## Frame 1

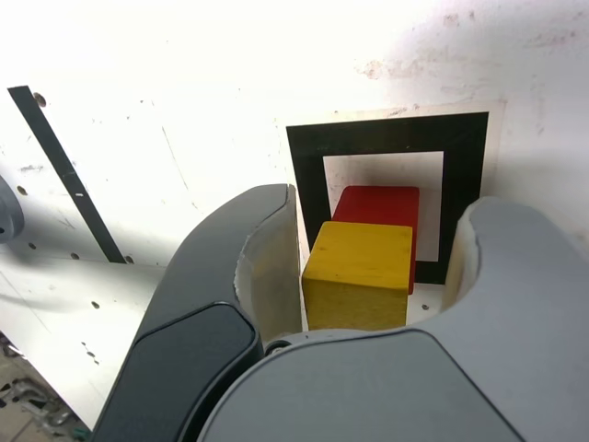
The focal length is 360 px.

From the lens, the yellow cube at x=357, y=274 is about 13.4 centimetres away.
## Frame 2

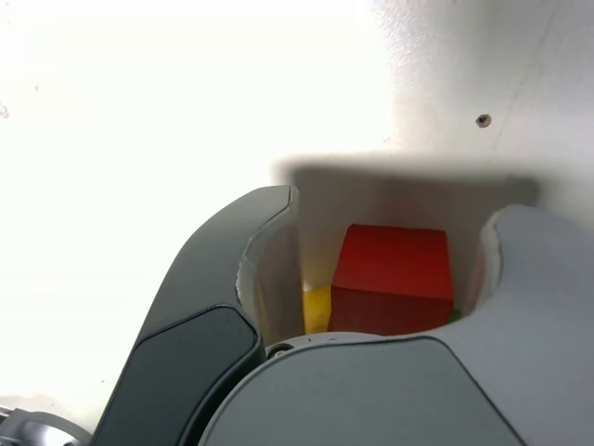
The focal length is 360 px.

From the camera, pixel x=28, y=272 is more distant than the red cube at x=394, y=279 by 12.2 centimetres.
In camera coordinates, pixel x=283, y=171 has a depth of 15.1 centimetres.
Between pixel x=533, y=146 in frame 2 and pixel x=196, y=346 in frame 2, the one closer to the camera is pixel x=196, y=346 in frame 2.
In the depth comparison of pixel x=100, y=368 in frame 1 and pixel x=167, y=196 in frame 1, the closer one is pixel x=167, y=196 in frame 1.
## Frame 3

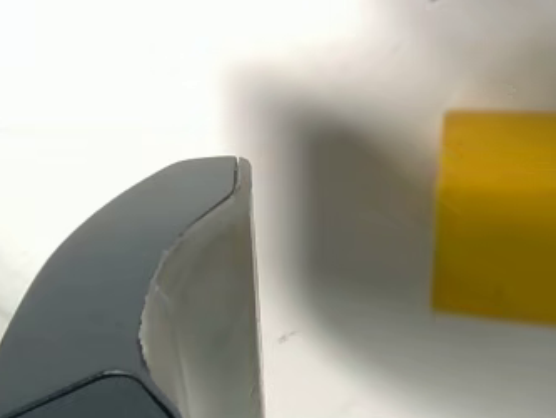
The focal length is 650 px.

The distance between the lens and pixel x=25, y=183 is 23.4 centimetres.
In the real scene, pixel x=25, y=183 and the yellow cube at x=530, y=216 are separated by 17.1 centimetres, point to point.
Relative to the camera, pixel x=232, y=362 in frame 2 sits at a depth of 6.4 centimetres.
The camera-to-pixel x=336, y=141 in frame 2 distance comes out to 13.8 centimetres.
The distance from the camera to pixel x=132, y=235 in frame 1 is 28.4 centimetres.
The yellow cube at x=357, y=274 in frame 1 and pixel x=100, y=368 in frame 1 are 45.5 centimetres apart.
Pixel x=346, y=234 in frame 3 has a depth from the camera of 21.3 centimetres.
